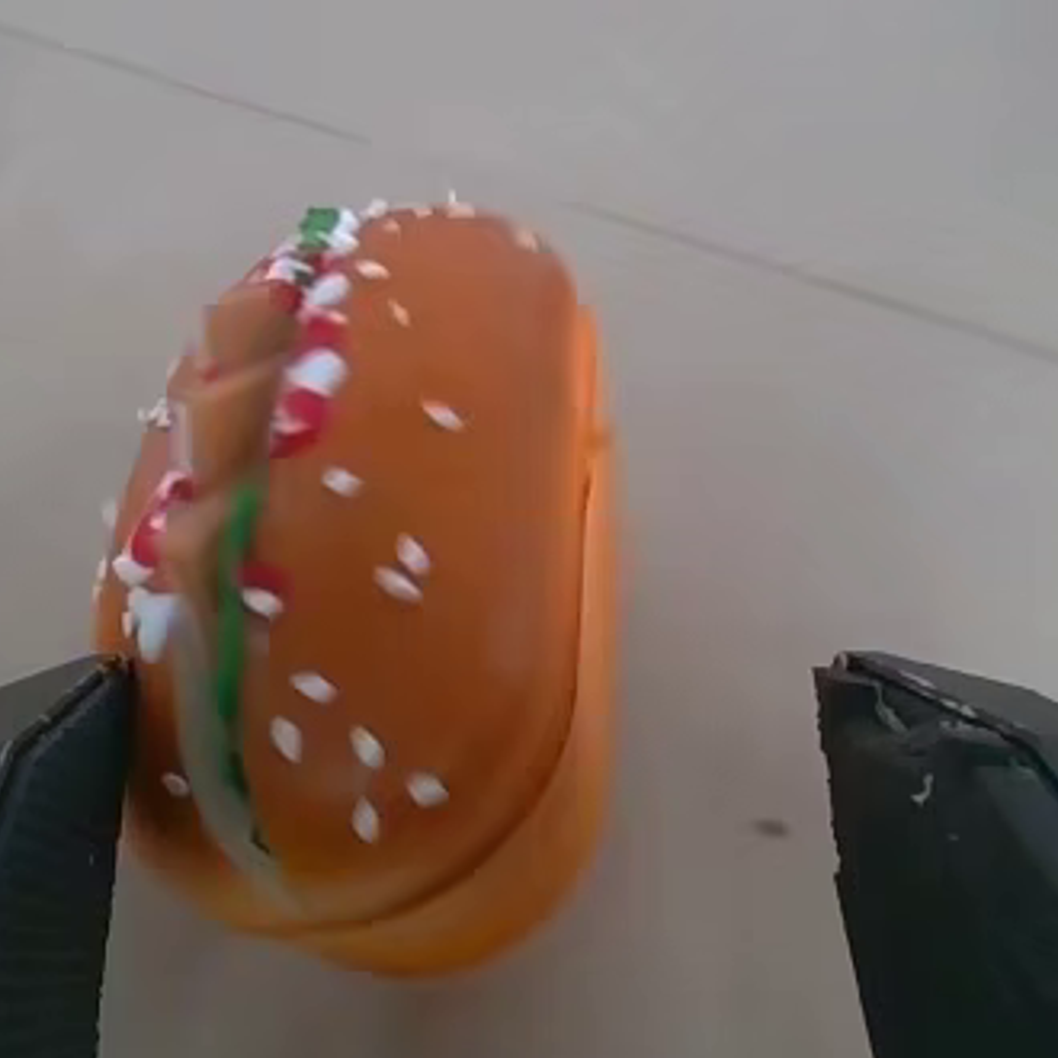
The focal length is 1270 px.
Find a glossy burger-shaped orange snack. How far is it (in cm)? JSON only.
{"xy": [389, 626], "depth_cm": 8.9}
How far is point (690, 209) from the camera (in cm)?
19.7
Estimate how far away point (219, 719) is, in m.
0.090
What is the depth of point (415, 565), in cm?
9.0
